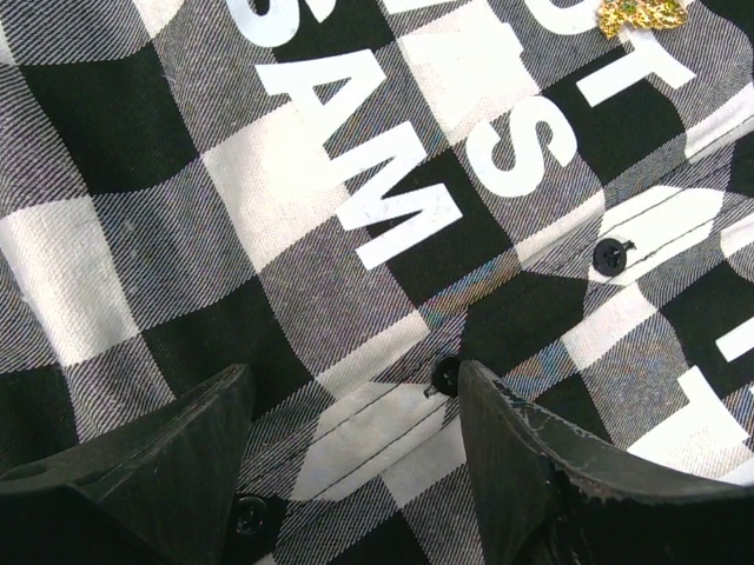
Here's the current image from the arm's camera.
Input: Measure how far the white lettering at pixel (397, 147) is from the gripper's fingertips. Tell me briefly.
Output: About 2.8 in from the white lettering at pixel (397, 147).
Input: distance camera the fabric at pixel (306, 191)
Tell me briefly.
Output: 5.8 in from the camera.
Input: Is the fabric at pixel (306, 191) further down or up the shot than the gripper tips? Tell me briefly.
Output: In the shot, the fabric at pixel (306, 191) appears further up.
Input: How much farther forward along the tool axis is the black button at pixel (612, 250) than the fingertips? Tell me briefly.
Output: 1.6 in or so.
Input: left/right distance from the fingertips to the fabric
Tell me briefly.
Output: It's 0.6 in to the left.
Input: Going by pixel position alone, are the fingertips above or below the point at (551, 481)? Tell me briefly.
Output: The fingertips appear above the point at (551, 481) in the photo.
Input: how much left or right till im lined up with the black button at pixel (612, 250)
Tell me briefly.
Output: Should be 3.3 in to the right.
